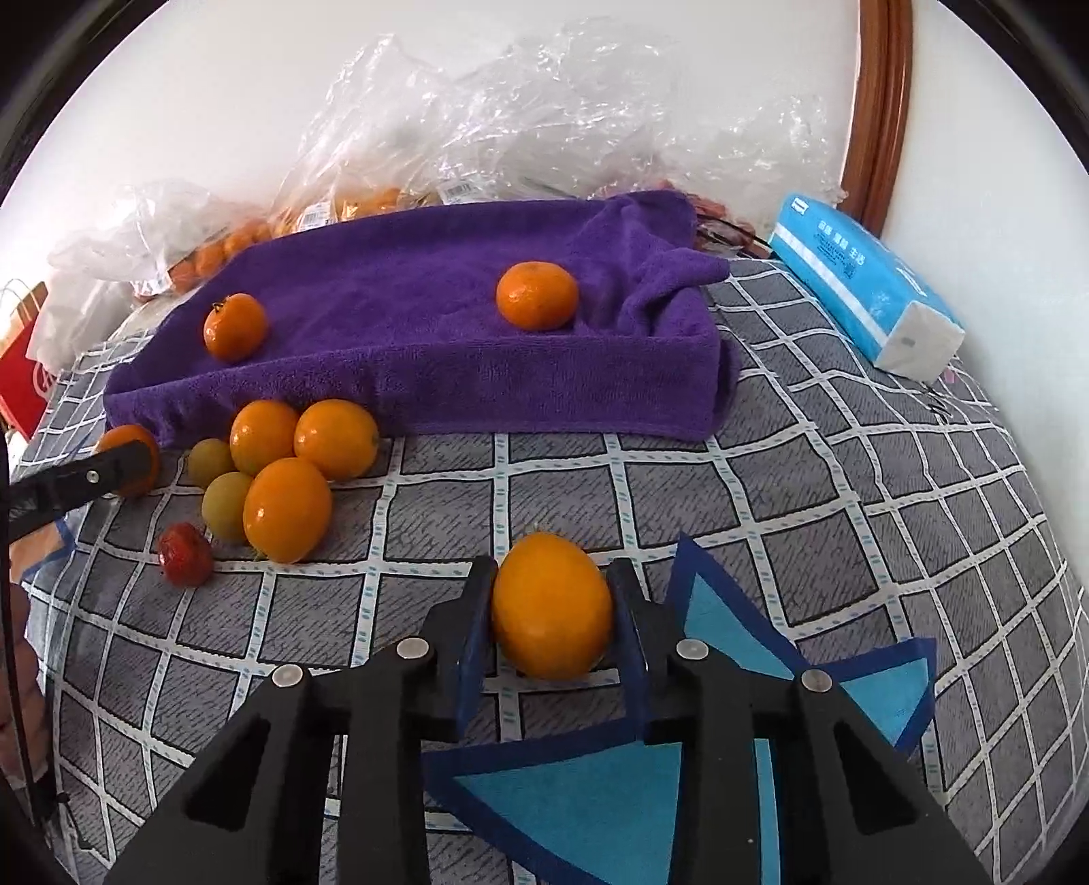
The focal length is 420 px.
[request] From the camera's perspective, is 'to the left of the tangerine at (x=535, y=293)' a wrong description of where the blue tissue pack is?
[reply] Yes
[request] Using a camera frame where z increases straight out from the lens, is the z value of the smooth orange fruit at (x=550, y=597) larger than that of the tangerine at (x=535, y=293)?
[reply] No
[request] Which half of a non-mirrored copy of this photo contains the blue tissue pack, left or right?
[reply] Right
